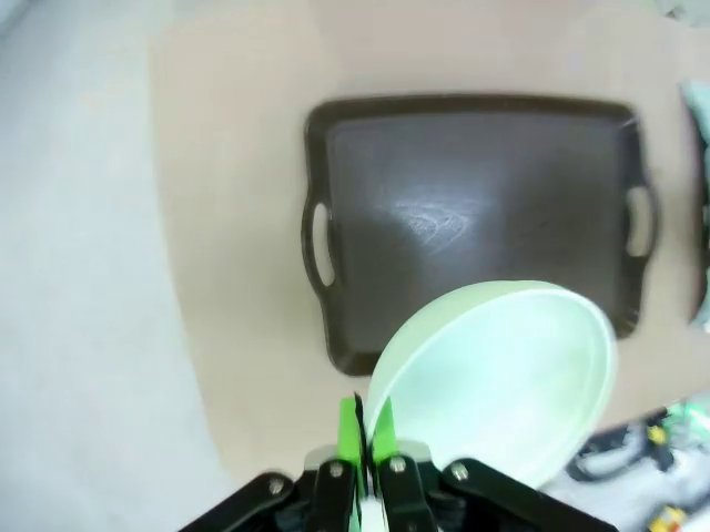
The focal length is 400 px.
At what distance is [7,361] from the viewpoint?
0.439 meters

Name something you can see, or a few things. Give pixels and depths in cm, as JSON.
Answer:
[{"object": "bowl", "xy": [499, 371], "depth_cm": 18.1}, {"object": "bare dark tray", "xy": [477, 212], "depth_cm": 43.4}]

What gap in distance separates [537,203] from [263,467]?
476 mm

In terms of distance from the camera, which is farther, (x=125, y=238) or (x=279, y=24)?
(x=125, y=238)

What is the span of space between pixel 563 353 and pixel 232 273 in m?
0.344

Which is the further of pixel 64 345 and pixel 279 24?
pixel 64 345

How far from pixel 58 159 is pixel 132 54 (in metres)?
0.162

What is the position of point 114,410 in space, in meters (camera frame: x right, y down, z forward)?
(-0.323, 0.187, 0.466)

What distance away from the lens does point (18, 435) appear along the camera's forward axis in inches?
18.19

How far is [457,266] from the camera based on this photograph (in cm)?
44.3

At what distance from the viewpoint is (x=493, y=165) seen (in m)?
0.425

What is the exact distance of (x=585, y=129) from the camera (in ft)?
1.392

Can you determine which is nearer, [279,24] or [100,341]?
[279,24]

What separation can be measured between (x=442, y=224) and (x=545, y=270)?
0.486 ft

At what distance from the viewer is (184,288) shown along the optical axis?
42.6 cm

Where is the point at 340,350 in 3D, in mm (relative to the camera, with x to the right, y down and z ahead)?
(-11, 86, 445)

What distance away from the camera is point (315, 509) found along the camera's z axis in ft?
0.320

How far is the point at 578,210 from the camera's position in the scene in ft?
1.455
